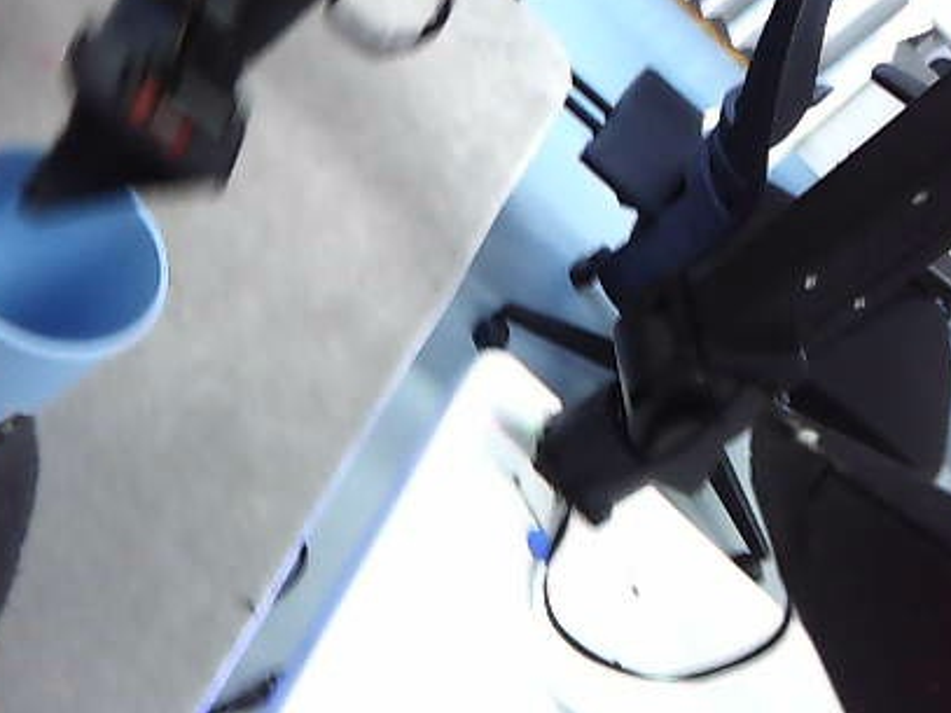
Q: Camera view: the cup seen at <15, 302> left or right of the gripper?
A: left
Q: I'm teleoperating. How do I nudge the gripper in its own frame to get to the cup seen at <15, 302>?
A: left: 14.9 centimeters / down: 10.1 centimeters / forward: 26.6 centimeters
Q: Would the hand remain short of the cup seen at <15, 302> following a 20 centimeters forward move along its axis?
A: yes
